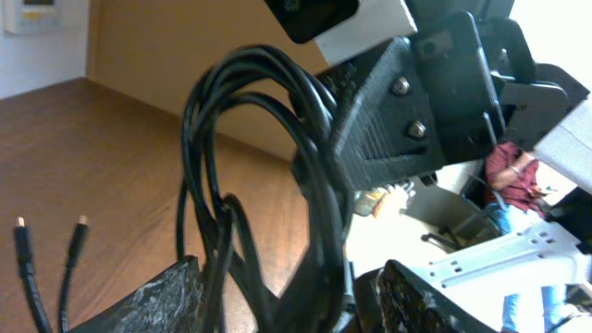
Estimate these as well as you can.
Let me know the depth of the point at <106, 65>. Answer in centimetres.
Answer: 84.7 cm.
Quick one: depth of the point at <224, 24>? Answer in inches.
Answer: 30.4 in.
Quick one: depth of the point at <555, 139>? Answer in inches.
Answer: 9.4 in.
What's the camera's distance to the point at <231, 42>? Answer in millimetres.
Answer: 790 mm.
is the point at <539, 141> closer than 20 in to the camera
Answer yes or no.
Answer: Yes.
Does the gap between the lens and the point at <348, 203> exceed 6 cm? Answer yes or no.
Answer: Yes.
